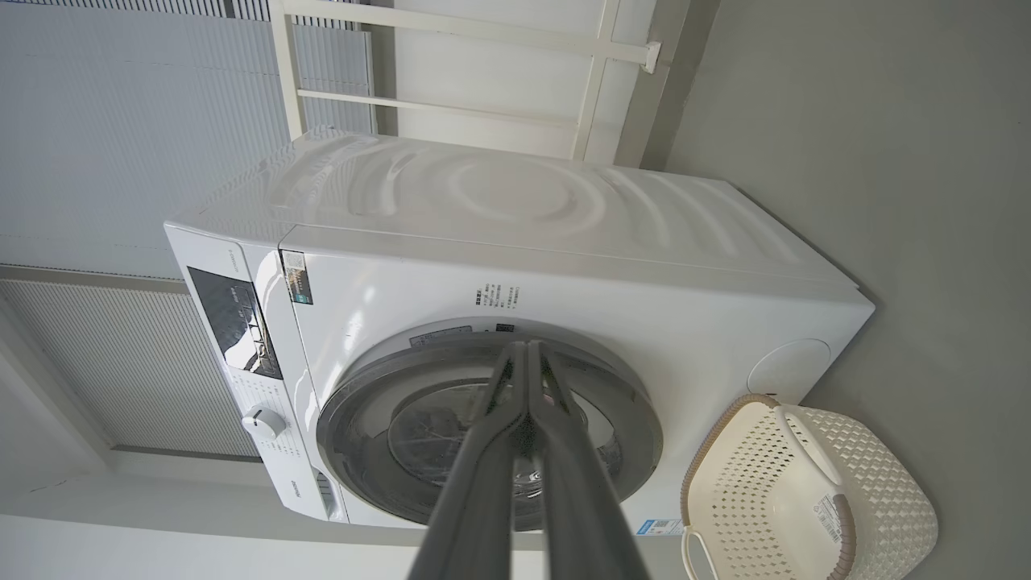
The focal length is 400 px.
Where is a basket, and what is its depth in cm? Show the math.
Position in the image: (807, 508)
Edge pixels: (683, 487), (918, 487)
Size in pixels = 918 - 683 = 235 px
True size ~ 30.3 cm
Depth = focal length * true size / size in pixels = 400 * 30.3 / 235 = 51.6 cm
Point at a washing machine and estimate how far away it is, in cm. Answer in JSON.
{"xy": [388, 254], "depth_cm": 41.7}
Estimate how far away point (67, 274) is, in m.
1.379
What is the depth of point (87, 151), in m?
1.140
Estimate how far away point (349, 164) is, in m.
0.608
